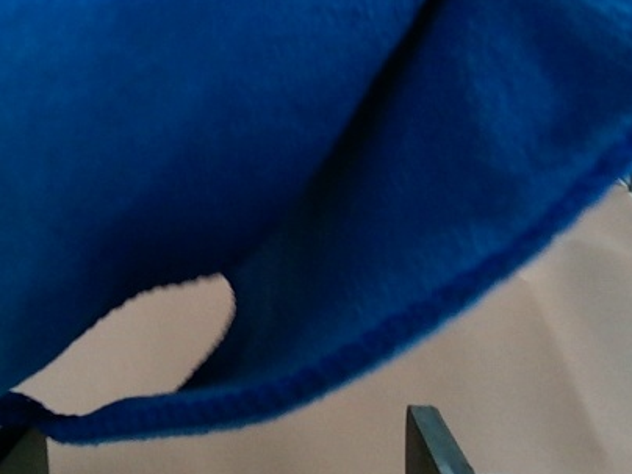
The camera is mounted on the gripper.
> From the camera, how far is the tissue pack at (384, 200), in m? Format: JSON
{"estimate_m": null}
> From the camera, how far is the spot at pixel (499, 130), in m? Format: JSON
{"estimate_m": 0.085}
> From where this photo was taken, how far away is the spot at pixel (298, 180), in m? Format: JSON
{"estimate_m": 0.104}
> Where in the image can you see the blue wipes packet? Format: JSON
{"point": null}
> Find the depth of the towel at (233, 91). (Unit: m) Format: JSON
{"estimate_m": 0.089}
